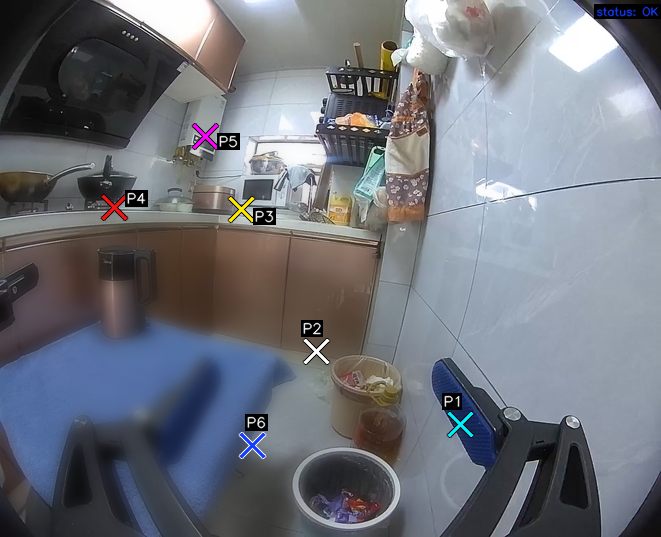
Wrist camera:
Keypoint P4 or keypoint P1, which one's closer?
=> keypoint P1
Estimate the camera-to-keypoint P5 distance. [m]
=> 1.48 metres
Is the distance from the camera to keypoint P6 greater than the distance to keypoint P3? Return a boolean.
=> false
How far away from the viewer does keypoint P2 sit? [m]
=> 1.39 metres
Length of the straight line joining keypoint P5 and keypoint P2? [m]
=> 1.70 metres
